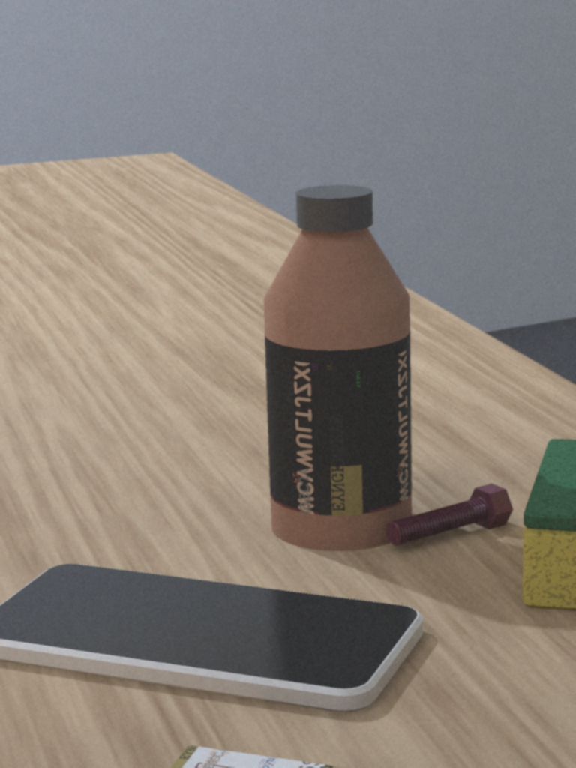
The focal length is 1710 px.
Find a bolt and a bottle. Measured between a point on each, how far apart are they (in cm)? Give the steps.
Bolt: pixel (477, 511), depth ≈ 69.3 cm
Bottle: pixel (337, 379), depth ≈ 66.0 cm
Offset in the image plane ≈ 7.8 cm
Depth offset = 69.3 − 66.0 = 3.3 cm
Straight-line distance = √(offset in the image plane² + depth offset²) = √(7.8² + 3.3²) = 8.5 cm
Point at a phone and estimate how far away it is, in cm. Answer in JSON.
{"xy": [209, 636], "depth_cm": 58.7}
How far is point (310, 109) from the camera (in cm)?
426.2
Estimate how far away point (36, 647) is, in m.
0.584
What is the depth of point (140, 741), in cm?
53.4
